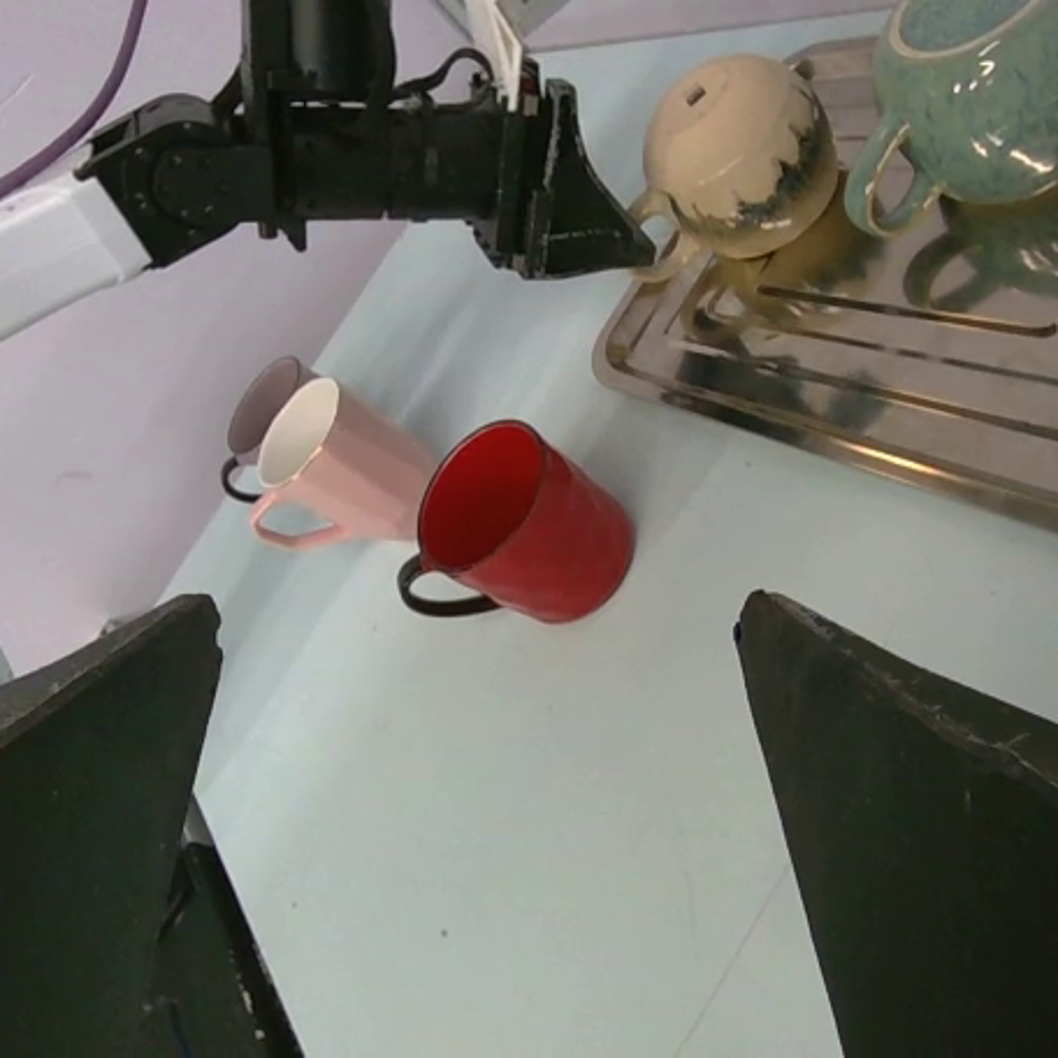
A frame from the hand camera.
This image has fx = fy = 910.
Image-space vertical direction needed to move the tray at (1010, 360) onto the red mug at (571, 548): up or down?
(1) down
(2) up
(1)
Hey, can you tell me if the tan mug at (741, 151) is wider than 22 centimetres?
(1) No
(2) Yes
(1)
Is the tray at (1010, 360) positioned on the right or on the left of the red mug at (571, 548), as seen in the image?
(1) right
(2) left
(1)
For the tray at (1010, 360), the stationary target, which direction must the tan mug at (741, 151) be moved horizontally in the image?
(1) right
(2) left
(1)
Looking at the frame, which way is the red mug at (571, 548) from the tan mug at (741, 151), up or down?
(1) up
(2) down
(2)
